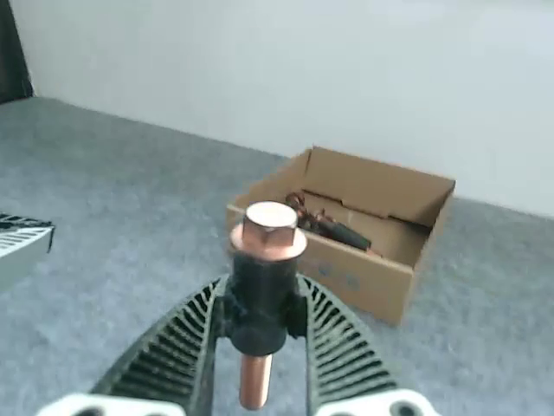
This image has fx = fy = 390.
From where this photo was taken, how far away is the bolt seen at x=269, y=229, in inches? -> ~4 in
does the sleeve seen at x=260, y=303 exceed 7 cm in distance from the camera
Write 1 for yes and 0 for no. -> 1
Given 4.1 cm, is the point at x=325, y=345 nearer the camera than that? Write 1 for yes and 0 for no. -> 0
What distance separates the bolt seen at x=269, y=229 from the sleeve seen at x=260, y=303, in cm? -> ~2 cm
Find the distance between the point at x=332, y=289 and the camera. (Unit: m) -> ~0.29 m
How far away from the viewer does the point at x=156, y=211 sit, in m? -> ~0.39 m
